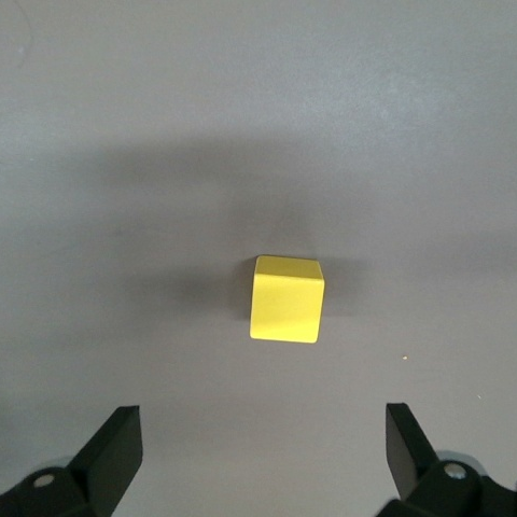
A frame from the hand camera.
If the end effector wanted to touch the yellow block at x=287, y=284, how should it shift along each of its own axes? 0.9 cm right, 2.8 cm up, 12.9 cm forward
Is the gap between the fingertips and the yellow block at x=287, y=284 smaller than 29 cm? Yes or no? Yes
